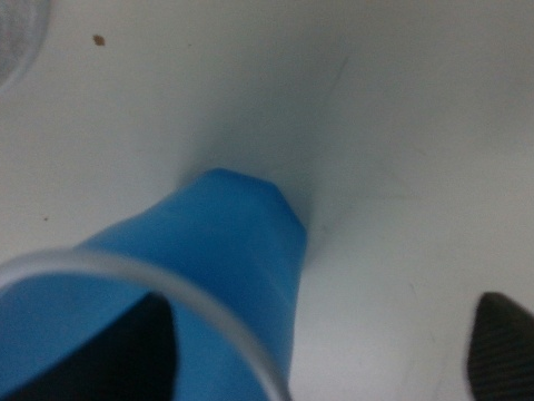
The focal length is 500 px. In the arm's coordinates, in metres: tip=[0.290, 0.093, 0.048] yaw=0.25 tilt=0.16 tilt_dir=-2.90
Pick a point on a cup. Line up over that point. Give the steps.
Cup: at (206, 290)
Where the gripper would land: (334, 260)
Gap right in the picture ≈ -0.026 m
Gap up in the picture ≈ 0.012 m (measured in the arm's xy plane; from this camera angle, the point appears below the landing spot)
Picture right, in the arm's axes = (cos(yaw), sin(yaw)) = (cos(0.25), sin(0.25)) = (0.969, 0.247)
Picture up, in the arm's axes = (-sin(yaw), cos(yaw)) = (-0.247, 0.969)
Move = gap right × picture right + gap up × picture up = -0.026 × (0.969, 0.247) + 0.012 × (-0.247, 0.969) = (-0.028, 0.005) m
Target = tip + move = (0.290, 0.093) + (-0.028, 0.005) = (0.262, 0.098) m
Length of the move = √((-0.028)² + 0.005²) = 0.028 m
Already lined up (within 0.02 m)? 0.028 ≥ 0.02, so no
